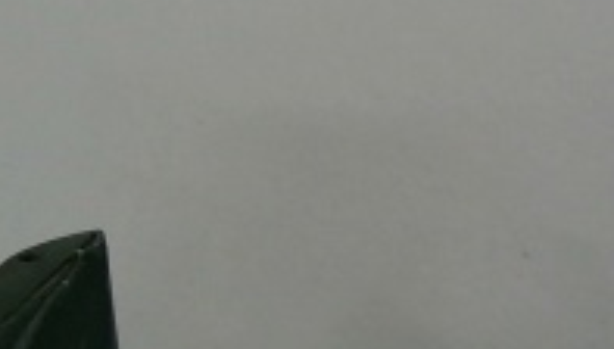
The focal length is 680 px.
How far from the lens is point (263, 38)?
0.677 ft

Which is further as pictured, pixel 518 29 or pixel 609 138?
pixel 518 29

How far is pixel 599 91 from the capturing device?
0.607ft

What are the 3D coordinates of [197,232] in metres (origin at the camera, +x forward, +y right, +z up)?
(0.167, -0.026, -0.014)

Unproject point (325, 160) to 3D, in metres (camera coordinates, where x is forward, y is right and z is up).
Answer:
(0.177, 0.005, 0.003)

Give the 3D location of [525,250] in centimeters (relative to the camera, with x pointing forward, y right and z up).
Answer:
(15.8, 5.2, -1.8)

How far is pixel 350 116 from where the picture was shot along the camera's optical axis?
186 mm

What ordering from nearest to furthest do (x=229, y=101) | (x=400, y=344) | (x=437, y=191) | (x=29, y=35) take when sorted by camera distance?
(x=400, y=344) → (x=437, y=191) → (x=229, y=101) → (x=29, y=35)

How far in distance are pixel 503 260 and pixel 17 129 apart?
13.4 centimetres

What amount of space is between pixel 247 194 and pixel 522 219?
0.068 m

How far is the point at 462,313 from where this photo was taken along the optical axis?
0.492 ft

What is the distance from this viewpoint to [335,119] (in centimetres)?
18.5

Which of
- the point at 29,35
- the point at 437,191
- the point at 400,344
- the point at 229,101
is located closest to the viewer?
the point at 400,344

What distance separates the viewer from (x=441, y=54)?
0.198 m

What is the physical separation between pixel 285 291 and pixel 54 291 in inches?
3.24

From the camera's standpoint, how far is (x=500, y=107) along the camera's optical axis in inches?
7.25

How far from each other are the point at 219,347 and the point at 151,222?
0.038m

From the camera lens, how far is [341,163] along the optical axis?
17.7 cm

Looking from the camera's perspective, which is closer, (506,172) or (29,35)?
(506,172)

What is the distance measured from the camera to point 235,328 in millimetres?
151

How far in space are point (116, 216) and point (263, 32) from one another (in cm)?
7.3

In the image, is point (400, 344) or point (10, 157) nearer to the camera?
point (400, 344)

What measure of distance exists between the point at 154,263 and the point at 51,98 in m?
0.065
